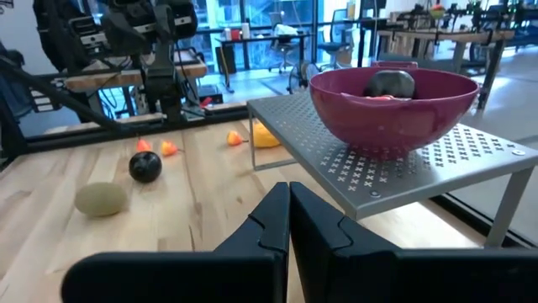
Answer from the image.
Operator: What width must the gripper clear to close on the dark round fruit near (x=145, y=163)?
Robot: roughly 5.6 cm
